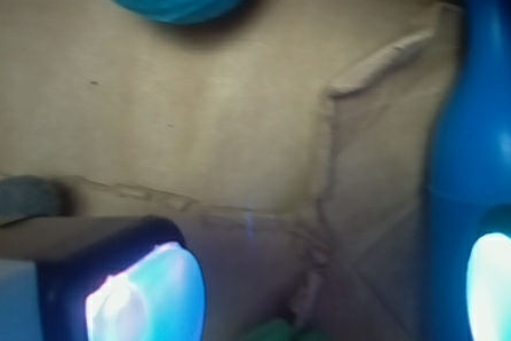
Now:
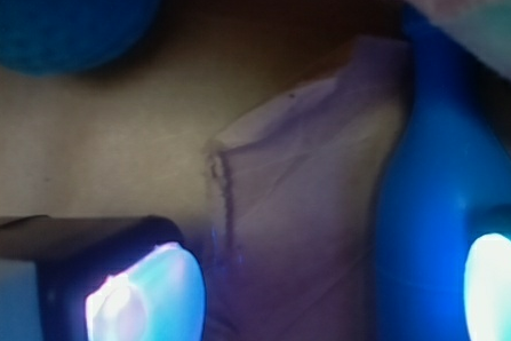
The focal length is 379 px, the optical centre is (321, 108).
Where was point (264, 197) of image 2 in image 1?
[354, 140]
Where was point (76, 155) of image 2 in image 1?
[195, 104]
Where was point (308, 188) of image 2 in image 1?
[389, 133]
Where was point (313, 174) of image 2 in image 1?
[394, 122]
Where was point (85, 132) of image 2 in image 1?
[203, 85]
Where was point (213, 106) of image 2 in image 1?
[309, 65]
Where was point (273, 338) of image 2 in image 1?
[361, 256]
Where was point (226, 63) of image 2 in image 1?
[320, 28]
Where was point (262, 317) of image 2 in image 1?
[352, 239]
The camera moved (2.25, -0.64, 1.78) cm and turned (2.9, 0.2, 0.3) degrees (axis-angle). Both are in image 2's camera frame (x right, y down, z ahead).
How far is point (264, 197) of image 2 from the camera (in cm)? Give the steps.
In image 1: (354, 140)
Lens distortion: small
Without the rotation = (354, 140) rotated by (-2.9, -0.2, -0.3) degrees = (353, 159)
Disparity in x = 353 - 264 = 89 px
Pixels from centre = 353 - 321 = 32 px
Depth = (focal length * move right - pixels from centre * move ahead) / disparity = (379 * 2.25 - 32 * 1.78) / 89 = (852.75 - 56.96) / 89 = 795.79 / 89 = 8.9 cm
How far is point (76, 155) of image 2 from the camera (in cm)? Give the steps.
In image 1: (195, 104)
Lens distortion: too large to triangulate
Depth by eye: about 8.5 cm
